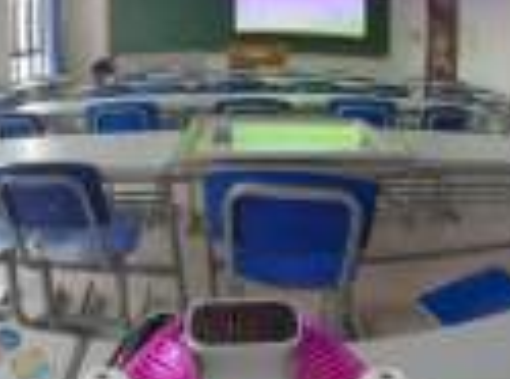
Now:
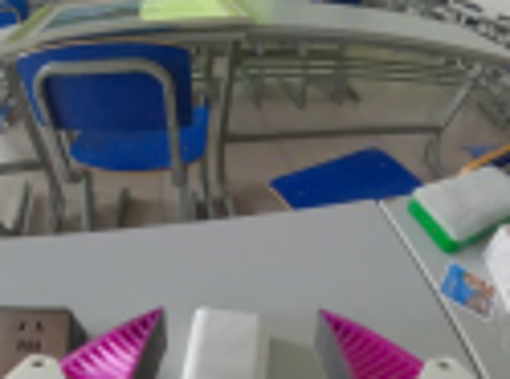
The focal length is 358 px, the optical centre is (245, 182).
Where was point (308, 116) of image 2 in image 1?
[415, 237]
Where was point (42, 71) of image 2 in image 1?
[236, 189]
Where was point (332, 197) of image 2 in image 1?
[468, 310]
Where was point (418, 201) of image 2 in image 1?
out of view
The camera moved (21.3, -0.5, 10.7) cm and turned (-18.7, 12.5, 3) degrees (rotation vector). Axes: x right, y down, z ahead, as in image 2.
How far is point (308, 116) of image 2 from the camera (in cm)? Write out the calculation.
Match in image 1: (415, 237)
Lens distortion: too large to triangulate
Depth by eye ~ 206.4 cm
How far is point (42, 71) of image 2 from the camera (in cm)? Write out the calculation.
Match in image 1: (236, 189)
Lens distortion: too large to triangulate
Depth by eye ~ 59.5 cm
